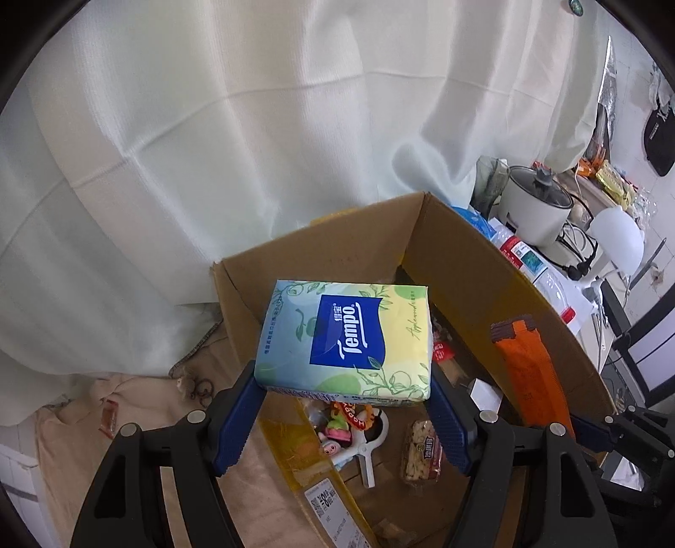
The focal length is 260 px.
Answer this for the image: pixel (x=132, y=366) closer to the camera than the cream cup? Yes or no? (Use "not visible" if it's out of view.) not visible
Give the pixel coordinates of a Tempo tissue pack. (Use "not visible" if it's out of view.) (x=350, y=342)
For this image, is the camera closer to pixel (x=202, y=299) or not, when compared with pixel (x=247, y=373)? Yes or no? no
